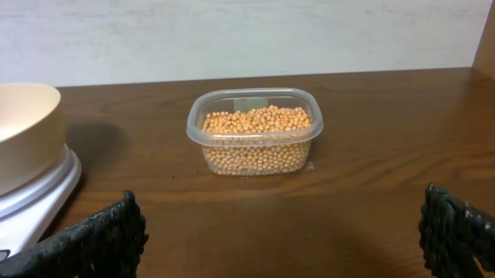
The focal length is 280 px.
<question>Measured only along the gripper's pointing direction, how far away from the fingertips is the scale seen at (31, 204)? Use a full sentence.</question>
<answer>Measured along the approach axis, the fingertips are short of the scale seen at (31, 204) by 14.8 centimeters.</answer>
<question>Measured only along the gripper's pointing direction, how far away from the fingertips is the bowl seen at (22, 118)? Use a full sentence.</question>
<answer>Measured along the approach axis, the fingertips are short of the bowl seen at (22, 118) by 23.7 centimeters.</answer>
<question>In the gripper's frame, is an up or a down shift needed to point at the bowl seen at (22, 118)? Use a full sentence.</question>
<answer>In the tool frame, pointing straight at the bowl seen at (22, 118) requires the gripper to move down.</answer>
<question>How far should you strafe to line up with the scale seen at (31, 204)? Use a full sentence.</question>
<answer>For the fingers to line up with the scale seen at (31, 204), the hand should shift 24.7 centimeters left.</answer>
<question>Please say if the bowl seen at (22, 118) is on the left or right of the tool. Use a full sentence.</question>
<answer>To bring the tool in line with the bowl seen at (22, 118), nudge it left.</answer>
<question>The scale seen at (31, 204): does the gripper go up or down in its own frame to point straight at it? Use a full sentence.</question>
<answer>In the end effector's frame, pointing straight at the scale seen at (31, 204) requires the gripper to move down.</answer>
